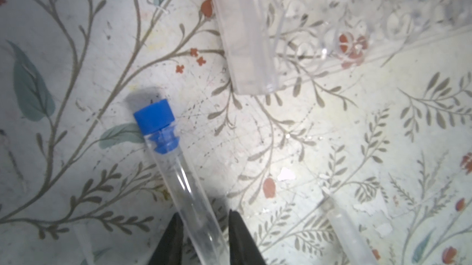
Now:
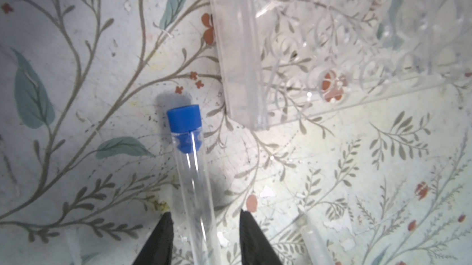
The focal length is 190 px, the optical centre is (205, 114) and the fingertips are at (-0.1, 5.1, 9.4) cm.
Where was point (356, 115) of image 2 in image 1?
[381, 81]
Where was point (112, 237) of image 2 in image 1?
[123, 230]
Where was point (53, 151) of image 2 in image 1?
[56, 143]
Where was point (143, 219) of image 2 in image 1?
[153, 210]
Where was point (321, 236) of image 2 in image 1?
[352, 220]
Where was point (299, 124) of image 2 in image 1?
[315, 96]
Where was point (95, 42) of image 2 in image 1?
[89, 26]
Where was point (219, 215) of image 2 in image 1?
[234, 203]
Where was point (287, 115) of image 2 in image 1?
[300, 86]
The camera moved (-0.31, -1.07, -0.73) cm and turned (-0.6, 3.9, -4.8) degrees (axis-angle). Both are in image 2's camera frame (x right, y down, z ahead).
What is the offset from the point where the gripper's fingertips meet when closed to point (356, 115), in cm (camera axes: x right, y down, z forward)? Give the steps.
In image 1: (381, 81)
Lens distortion: small, but non-square pixels can throw off triangulation
Depth by eye ≈ 11.7 cm
Right of the camera = (x - centre x) * depth / focal length = (356 - 205) * 11.7 / 190 = 9.3 cm
Down from the camera = (y - centre y) * depth / focal length = (115 - 114) * 11.7 / 190 = 0.1 cm
From the fingertips = (right, down, depth) - fingertips = (9.3, 0.1, 11.7) - (-0.1, 5.1, 9.4) = (9.4, -5.0, 2.3) cm
Is that point where the fingertips would close? no
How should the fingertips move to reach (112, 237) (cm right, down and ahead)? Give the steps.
In image 1: (123, 230)
Lens distortion: small
Corrected for the turn = (123, 230) rotated by (0.6, -3.9, 4.8) degrees = (98, 223)
Shift in x = 98 - 112 = -14 px
Pixels from centre = 98 - 205 = -107 px
Depth = (focal length * move right - pixels from centre * move ahead) / shift = (190 * (-0.31) - (-107) * (-0.73)) / (-14) = (-58.9 - 78.11) / (-14) = -137.01 / (-14) = 9.8 cm
Right of the camera ≈ -4.8 cm
Down from the camera ≈ 5.9 cm
From the fingertips = (right, down, depth) - fingertips = (-4.8, 5.9, 9.8) - (-0.1, 5.1, 9.4) = (-4.7, 0.8, 0.4) cm
Is that point where the fingertips would close? maybe
